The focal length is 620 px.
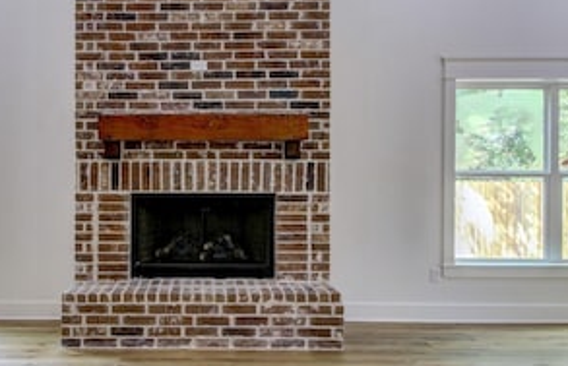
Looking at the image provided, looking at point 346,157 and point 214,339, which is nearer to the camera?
point 214,339

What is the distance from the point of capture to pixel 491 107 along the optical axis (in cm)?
510

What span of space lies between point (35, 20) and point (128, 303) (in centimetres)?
231

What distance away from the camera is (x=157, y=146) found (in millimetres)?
4360

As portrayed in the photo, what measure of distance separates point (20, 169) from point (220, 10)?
1.93 meters

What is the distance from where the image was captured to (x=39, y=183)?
4.59 meters

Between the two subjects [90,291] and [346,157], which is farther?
[346,157]

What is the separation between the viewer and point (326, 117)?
449 centimetres

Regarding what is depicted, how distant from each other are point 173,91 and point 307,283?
1641 millimetres

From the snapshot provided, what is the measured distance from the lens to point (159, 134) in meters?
4.15

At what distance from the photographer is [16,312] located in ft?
15.0

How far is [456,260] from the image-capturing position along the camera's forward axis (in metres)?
5.00

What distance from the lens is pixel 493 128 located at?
5.11 m

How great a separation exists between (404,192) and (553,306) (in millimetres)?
1434

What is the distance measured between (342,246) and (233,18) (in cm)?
190

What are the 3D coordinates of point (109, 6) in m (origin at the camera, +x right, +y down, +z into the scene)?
(-1.25, -1.26, 4.32)

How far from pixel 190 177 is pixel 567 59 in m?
3.02

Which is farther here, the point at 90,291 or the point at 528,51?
the point at 528,51

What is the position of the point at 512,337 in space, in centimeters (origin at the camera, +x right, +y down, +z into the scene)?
(155, 107, 453)

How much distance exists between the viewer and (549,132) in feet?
16.9

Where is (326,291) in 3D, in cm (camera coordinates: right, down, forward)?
(26, 71, 416)
